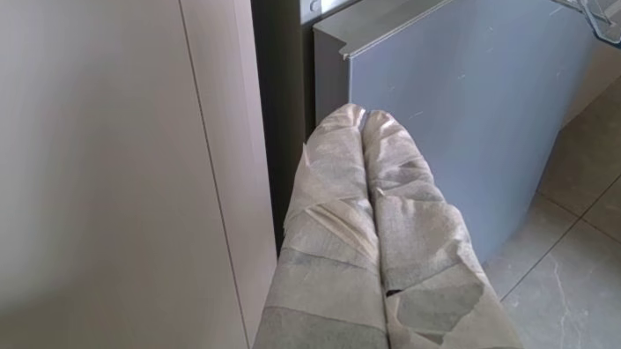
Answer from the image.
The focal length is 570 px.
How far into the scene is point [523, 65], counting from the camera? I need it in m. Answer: It's 0.776 m away.
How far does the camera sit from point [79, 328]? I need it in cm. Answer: It's 54.2 cm away.
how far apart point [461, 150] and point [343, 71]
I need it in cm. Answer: Close to 33.5 cm.
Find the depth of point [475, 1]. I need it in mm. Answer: It's roughly 582 mm from the lens.
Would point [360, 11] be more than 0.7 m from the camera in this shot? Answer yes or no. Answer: No
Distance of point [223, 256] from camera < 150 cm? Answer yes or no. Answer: Yes
